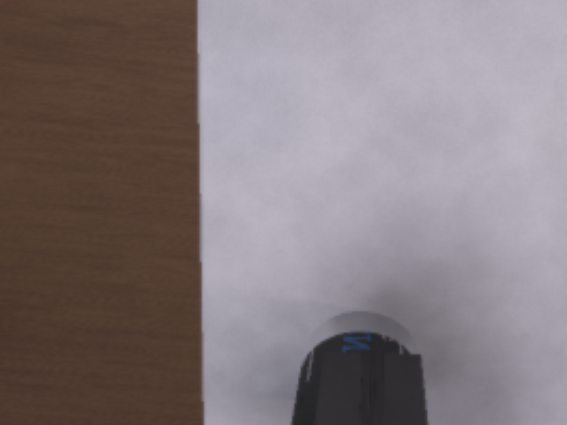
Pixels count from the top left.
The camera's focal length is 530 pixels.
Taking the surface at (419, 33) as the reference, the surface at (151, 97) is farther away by 93.6 centimetres.
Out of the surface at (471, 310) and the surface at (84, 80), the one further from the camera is the surface at (84, 80).
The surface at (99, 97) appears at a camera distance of 115.1 centimetres.
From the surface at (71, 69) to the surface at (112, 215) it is 33.0 centimetres.
